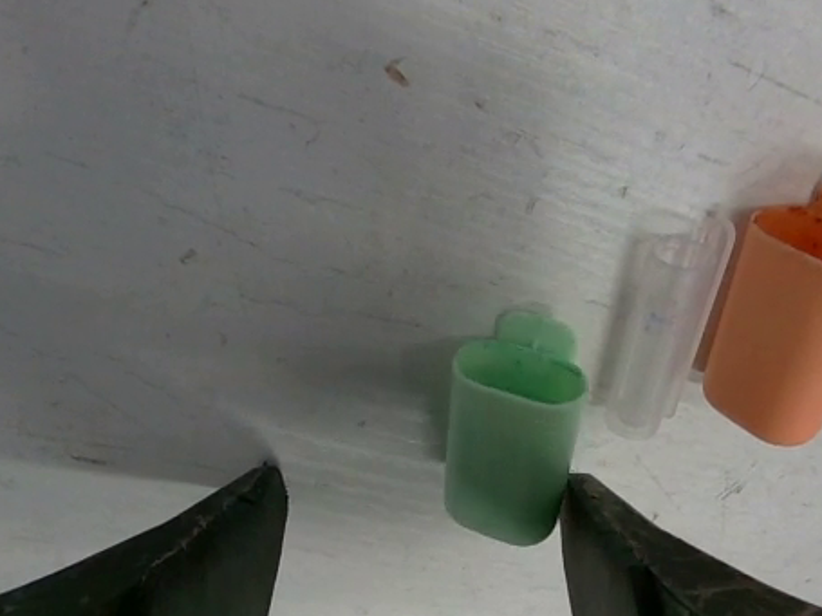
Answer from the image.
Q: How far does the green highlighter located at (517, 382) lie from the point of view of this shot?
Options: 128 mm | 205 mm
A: 128 mm
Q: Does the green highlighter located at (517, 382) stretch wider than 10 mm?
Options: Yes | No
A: Yes
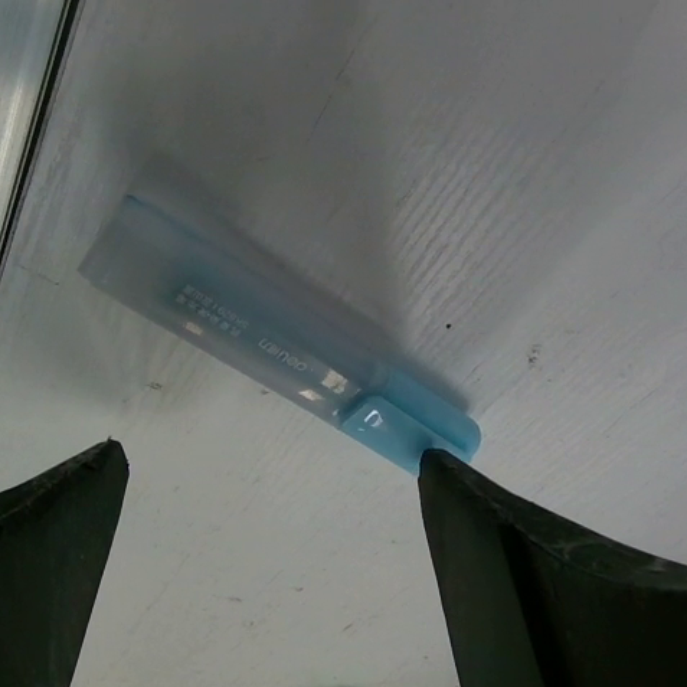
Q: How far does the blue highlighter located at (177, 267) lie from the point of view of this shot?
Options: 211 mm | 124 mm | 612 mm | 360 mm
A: 124 mm
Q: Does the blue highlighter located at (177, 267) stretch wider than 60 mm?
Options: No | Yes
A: No
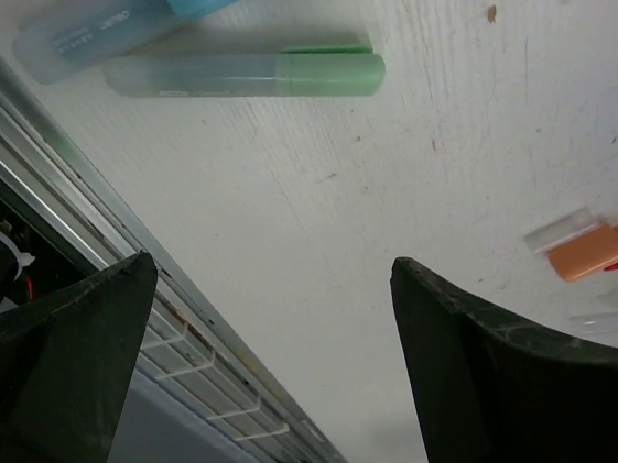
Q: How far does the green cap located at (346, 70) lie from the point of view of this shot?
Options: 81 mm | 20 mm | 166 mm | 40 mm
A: 166 mm
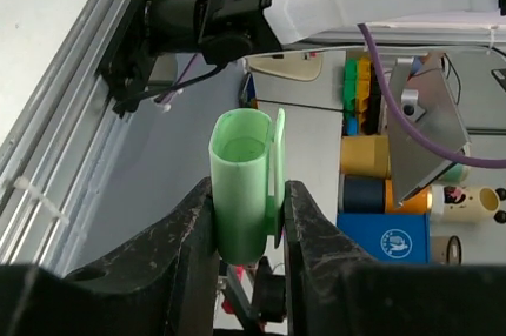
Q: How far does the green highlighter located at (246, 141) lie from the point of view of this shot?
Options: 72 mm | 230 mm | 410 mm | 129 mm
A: 129 mm
